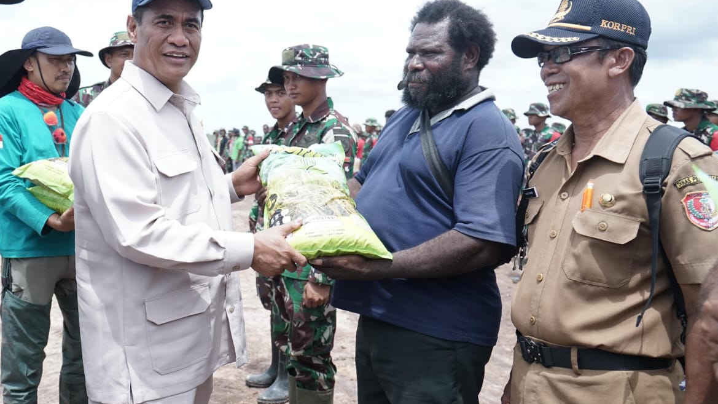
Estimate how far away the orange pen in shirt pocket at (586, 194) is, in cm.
216.4
